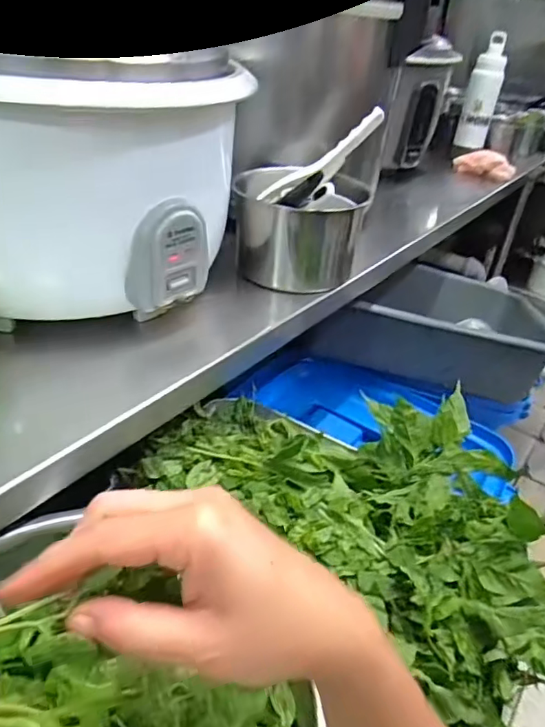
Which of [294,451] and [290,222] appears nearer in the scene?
[294,451]

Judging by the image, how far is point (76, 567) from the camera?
215 millimetres

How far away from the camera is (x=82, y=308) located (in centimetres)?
65.2

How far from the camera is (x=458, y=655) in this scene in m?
0.47

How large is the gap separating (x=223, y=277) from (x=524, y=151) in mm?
1279

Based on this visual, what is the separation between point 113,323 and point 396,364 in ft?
1.94

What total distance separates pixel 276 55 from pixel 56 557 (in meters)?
0.81

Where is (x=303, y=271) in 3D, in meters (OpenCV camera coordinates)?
(0.044, -0.131, 0.784)

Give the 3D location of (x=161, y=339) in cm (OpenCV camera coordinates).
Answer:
(-14.1, -3.0, 69.8)

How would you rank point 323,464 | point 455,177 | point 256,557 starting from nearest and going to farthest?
point 256,557
point 323,464
point 455,177

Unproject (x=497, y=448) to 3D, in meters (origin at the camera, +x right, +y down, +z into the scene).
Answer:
(0.383, 0.144, 0.936)

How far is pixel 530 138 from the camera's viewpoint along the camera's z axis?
5.244 feet

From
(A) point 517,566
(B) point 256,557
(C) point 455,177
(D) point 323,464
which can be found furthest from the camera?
(C) point 455,177

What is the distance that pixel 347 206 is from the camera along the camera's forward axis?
73.7cm

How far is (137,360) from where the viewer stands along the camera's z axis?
69.6 centimetres

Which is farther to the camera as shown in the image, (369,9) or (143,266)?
(369,9)

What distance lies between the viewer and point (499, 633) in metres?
0.48

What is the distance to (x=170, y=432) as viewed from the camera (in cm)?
66.5

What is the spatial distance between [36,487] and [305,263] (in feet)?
1.52

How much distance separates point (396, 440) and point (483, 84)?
1.10 meters

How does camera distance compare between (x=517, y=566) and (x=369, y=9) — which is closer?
(x=517, y=566)

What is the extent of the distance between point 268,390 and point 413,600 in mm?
617

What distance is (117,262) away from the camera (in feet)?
2.14
